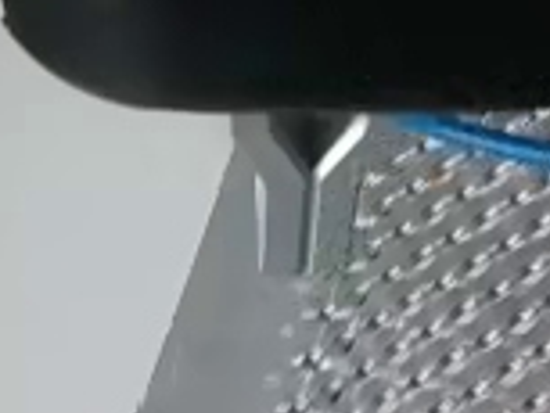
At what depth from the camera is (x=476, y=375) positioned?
38.7 cm

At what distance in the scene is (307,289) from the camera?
1.383 ft

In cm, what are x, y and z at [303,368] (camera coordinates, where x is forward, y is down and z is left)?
(40.6, 6.0, -1.1)

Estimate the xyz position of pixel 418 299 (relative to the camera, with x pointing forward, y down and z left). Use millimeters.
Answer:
(409, 35, -53)

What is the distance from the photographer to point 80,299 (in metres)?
1.144

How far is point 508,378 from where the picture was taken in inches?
15.20

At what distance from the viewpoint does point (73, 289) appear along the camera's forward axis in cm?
115.4

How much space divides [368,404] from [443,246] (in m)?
0.068

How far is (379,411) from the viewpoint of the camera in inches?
15.34

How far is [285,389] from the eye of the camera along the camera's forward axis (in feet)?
1.322

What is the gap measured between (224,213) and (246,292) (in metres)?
0.039

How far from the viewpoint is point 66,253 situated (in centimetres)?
118.5

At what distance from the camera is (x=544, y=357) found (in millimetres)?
385

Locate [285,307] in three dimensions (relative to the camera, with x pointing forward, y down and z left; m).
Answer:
(0.421, 0.039, -0.004)
